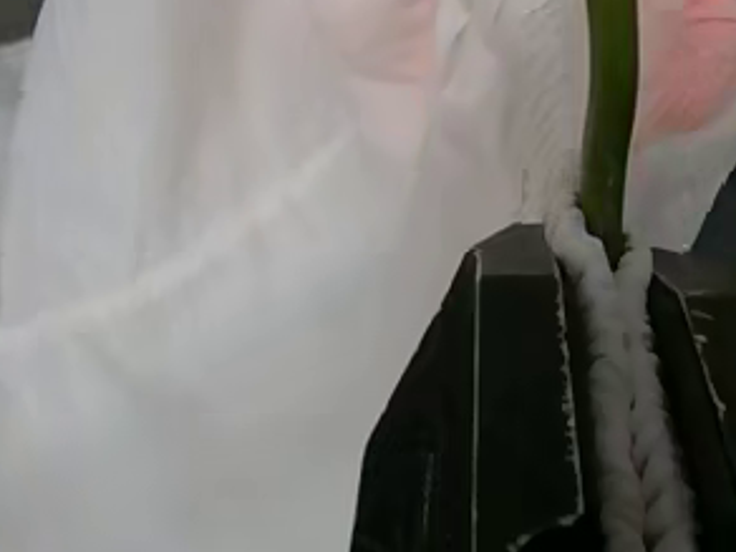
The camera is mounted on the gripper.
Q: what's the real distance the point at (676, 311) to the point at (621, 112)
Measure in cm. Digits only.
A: 2.2
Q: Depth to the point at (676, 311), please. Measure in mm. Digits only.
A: 73
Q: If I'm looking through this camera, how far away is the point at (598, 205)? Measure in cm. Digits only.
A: 8.9
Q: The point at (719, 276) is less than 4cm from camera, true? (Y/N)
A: N
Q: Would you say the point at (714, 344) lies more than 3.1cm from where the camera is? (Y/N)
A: Y
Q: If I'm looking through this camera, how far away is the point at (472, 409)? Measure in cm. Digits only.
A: 6.7
